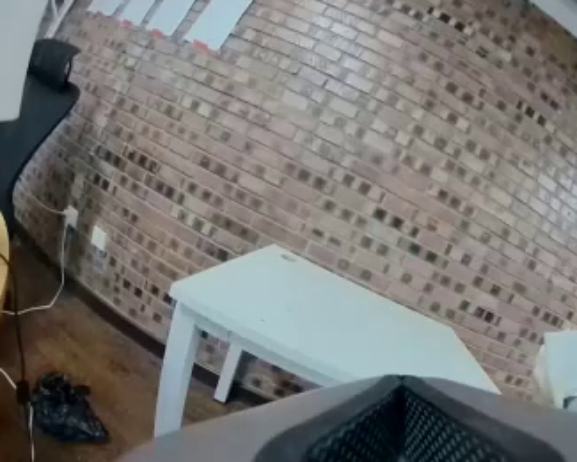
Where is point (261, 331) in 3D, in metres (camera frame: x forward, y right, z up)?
(0.477, -0.053, -0.175)

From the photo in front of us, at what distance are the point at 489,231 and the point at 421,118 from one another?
546 millimetres

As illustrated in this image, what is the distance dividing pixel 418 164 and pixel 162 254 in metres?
1.135

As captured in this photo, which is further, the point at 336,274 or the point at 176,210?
the point at 176,210

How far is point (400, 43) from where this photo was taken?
36.03 inches

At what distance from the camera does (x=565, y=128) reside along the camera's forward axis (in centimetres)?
72.4

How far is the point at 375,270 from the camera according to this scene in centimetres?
99.3

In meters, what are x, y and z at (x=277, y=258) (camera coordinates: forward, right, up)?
(0.928, -0.037, -0.091)

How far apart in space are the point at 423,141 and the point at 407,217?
1.024 ft

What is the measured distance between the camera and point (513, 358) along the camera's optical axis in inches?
33.37

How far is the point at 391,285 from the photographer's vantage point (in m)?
0.980

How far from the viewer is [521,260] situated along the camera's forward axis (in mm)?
825

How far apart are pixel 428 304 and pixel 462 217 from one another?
387mm

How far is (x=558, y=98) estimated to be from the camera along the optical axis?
2.374 ft

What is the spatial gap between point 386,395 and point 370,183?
0.962 m

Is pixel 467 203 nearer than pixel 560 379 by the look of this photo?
No

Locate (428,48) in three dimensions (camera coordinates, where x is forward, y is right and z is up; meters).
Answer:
(0.885, 0.511, 0.778)

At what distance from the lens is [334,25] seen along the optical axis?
982 millimetres

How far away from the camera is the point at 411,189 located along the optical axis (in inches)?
36.95

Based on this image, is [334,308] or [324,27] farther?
[324,27]

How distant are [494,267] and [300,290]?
2.633 ft
